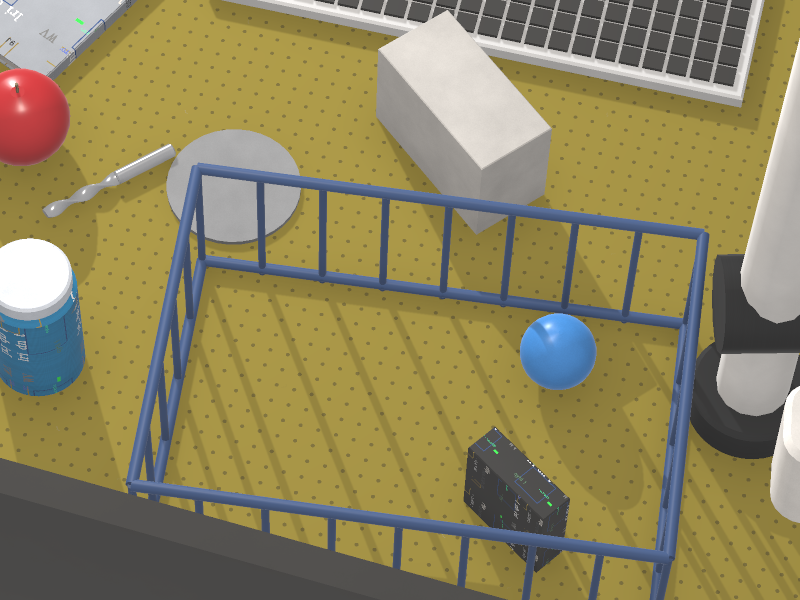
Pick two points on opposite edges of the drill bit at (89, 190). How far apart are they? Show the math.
Real span ≈ 11.2 cm
Edges: (45, 213), (173, 148)
Span in the image = √((173 − 45)² + (213 − 148)²) = 144 px
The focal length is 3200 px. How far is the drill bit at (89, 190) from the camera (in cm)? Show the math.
Depth = focal length × real span / span in the image = 3200 × 11.2 / 144 = 248.9 cm
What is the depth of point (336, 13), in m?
2.541
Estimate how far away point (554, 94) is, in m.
2.522
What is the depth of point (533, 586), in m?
2.300
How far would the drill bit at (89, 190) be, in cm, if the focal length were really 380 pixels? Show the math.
Depth = focal length × real span / span in the image = 380 × 11.2 / 144 = 29.6 cm
